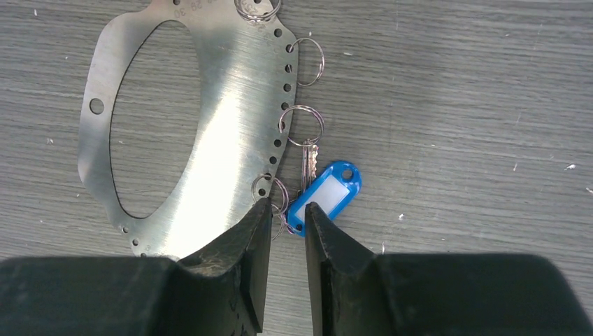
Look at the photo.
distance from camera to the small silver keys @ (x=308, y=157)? Roughly 16.4 cm from the viewpoint.
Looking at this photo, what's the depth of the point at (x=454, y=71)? That's 14.9 cm.
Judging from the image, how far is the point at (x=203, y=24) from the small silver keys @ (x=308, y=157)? About 8.9 cm.
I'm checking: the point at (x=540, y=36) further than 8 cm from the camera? Yes
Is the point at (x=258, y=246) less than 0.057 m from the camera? No
